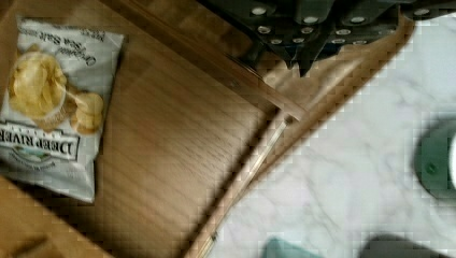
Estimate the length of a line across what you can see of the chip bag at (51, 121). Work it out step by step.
True span ≈ 17.1 cm
Edges: (40, 184), (70, 27)
Span in the image = √((70 − 40)² + (184 − 27)²) = 160 px
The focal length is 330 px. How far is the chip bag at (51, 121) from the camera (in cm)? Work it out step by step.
Depth = focal length × true span ÷ span in the image = 330 × 17.1 ÷ 160 = 35.3 cm
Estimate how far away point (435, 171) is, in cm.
37.6
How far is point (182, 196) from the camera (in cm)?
38.5
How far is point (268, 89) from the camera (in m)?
0.311
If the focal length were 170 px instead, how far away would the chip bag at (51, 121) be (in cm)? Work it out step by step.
Depth = focal length × true span ÷ span in the image = 170 × 17.1 ÷ 160 = 18.2 cm
